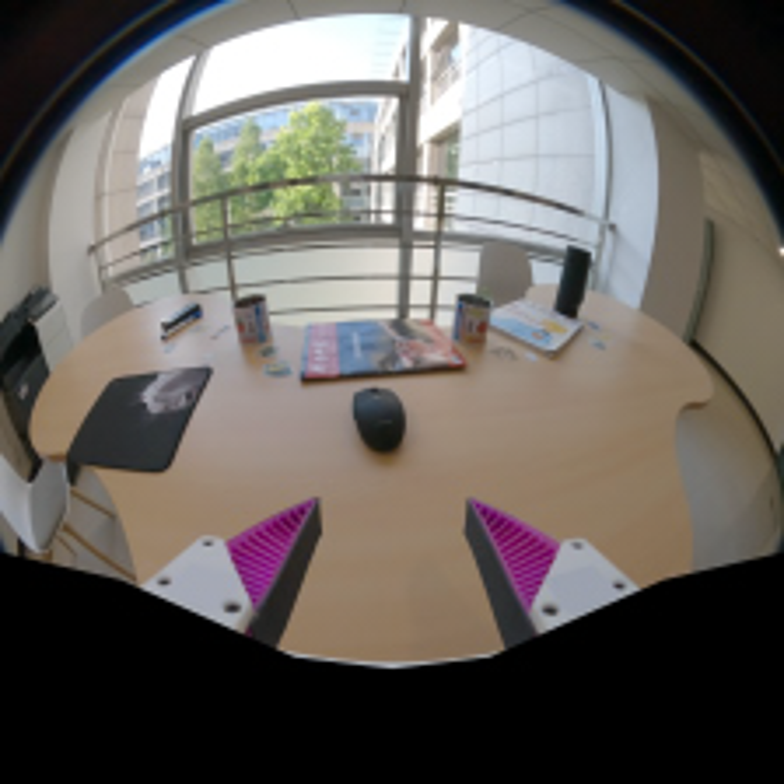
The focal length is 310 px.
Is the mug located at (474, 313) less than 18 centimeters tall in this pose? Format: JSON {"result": true}
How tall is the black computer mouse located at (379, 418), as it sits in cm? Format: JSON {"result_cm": 4.0}
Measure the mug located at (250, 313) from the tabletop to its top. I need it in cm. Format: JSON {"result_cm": 8.2}
